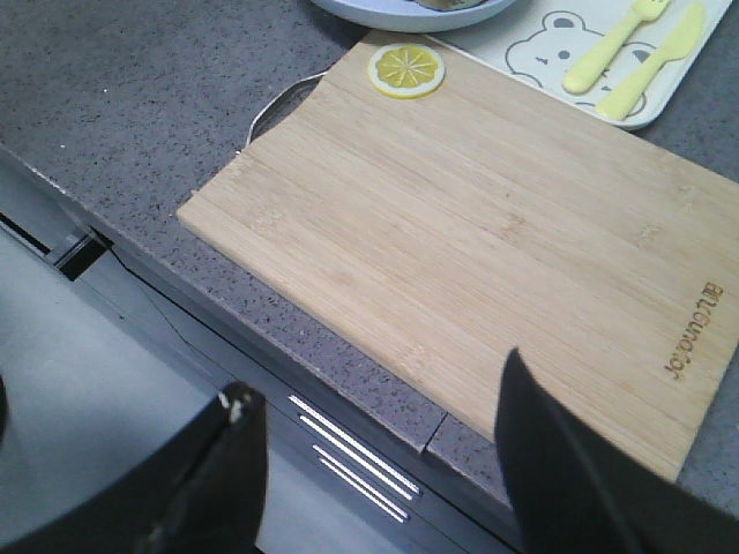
the plate at (407, 20) alignment move from the gripper axis - Right by 1.0 inches, then up by 3.6 inches
the yellow lemon at (404, 69) horizontal side vs hand - Right
end effector to the yellow lemon at (404, 69) axial - 14.2 inches
the yellow lemon at (404, 69) vertical alignment error from the gripper axis, hand camera - Up by 2.2 inches
